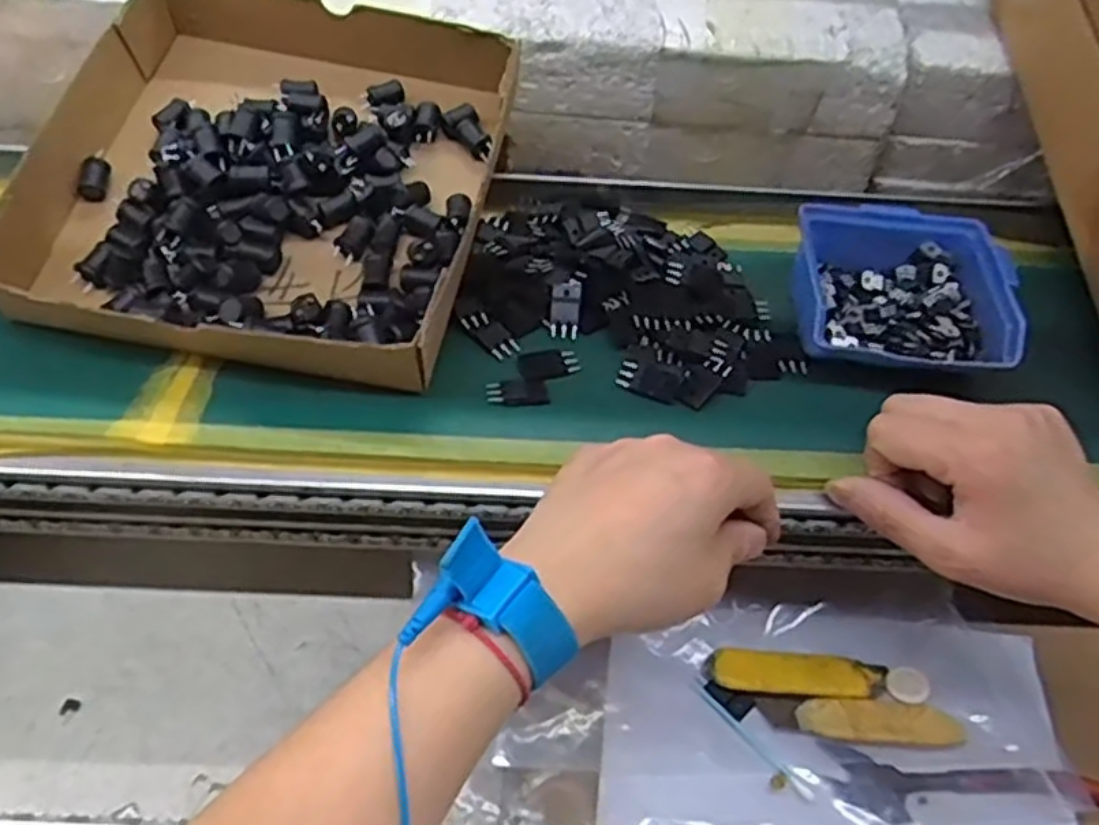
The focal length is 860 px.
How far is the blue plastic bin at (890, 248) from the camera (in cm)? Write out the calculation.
Edges: (792, 284), (1019, 284)
True size across the view ≈ 11.8 cm
Apparent size = 1019 - 792 = 227 px
Distance from the camera = focal length · true size / apparent size = 860 · 11.8 / 227 = 44.7 cm
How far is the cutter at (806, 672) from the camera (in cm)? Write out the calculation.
Edges: (704, 667), (884, 681)
True size across the view ≈ 9.1 cm
Apparent size = √((884 - 704)² + (681 - 667)²) = 181 px
Distance from the camera = focal length · true size / apparent size = 860 · 9.1 / 181 = 43.2 cm
